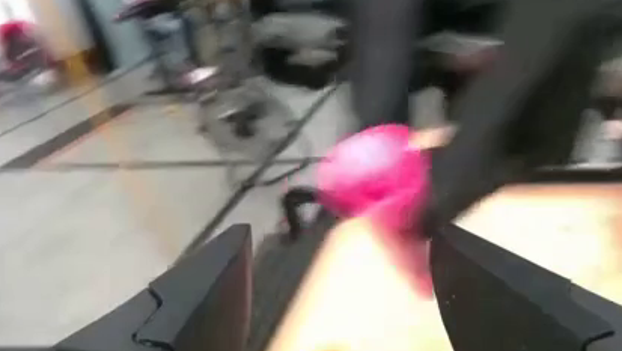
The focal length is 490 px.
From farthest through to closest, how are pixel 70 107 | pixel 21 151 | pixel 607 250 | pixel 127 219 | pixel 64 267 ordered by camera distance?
pixel 70 107
pixel 21 151
pixel 127 219
pixel 64 267
pixel 607 250

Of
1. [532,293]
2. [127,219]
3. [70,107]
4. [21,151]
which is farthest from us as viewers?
[70,107]

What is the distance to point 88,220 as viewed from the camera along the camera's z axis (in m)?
2.65

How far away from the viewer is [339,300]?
19.44 inches

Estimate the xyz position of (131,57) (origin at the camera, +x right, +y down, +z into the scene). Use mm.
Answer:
(-1860, -1217, 4921)

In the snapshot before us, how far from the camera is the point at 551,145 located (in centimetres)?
15.9

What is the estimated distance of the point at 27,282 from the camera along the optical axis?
2216mm

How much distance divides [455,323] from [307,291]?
0.43 m

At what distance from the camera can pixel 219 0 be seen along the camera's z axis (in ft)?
13.12

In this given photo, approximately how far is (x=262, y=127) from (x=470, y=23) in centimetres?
244.6

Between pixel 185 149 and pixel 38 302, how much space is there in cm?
144.8

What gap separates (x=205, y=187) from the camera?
271.9 centimetres

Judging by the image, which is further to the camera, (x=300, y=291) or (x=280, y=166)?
(x=280, y=166)

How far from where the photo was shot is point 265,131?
259.8cm

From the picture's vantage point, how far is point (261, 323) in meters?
0.47

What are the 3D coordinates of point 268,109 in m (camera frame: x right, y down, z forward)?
(-0.229, -0.355, 2.588)

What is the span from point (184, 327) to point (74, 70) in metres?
5.80

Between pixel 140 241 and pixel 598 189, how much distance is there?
7.028ft

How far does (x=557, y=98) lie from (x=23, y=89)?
19.986ft

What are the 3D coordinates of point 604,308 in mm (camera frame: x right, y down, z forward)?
(40, 18, 69)

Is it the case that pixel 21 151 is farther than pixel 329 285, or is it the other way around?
pixel 21 151

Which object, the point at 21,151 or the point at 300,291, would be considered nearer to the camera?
the point at 300,291

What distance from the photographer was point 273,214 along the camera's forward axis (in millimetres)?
2342
